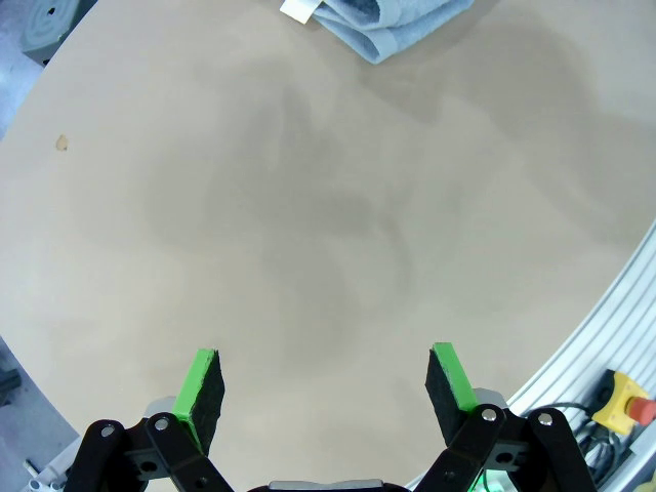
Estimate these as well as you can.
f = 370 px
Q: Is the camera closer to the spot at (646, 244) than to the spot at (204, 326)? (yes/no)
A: no
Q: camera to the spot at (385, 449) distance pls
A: The distance from the camera to the spot at (385, 449) is 31.6cm.
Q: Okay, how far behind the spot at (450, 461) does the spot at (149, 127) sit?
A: The front-to-back separation from the spot at (450, 461) back to the spot at (149, 127) is 22.2cm.
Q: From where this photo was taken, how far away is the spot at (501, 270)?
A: The estimated depth of the spot at (501, 270) from the camera is 29.5cm.
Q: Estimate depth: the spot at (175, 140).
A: Relative to the camera, the spot at (175, 140) sits at a depth of 29.8cm.
